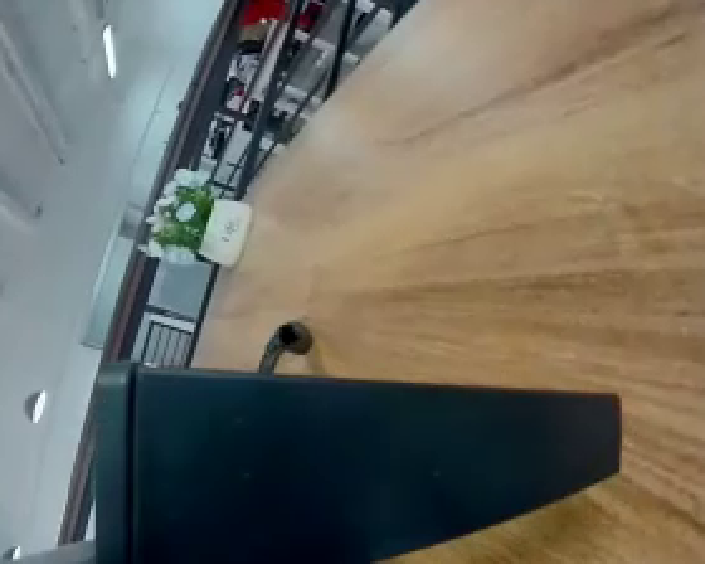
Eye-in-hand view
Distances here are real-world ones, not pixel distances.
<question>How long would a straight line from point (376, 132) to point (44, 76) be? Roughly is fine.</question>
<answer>5185 mm</answer>
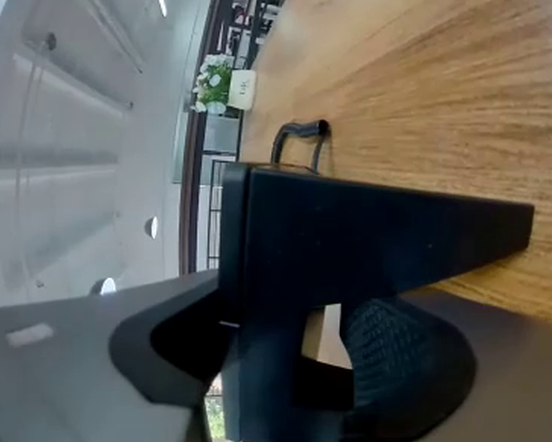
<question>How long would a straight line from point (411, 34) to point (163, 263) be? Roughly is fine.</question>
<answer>6527 mm</answer>
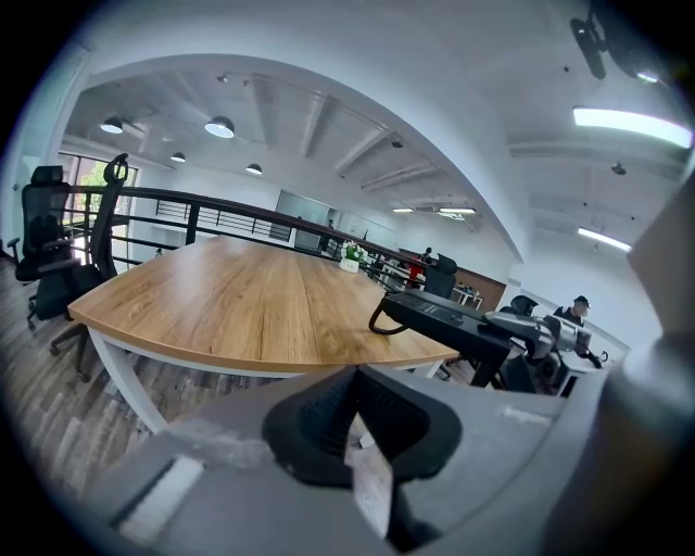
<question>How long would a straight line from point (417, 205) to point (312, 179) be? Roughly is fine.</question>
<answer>3596 mm</answer>
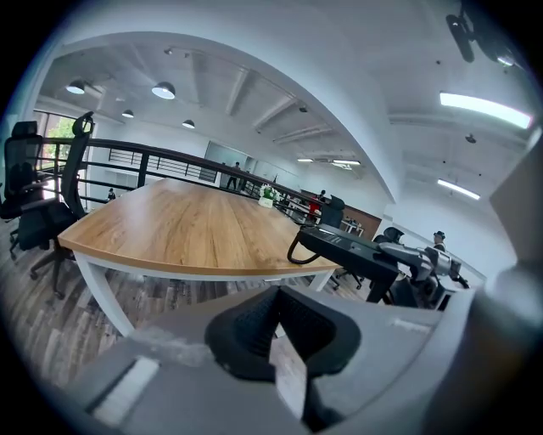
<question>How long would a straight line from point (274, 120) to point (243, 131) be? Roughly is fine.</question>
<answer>1565 mm</answer>
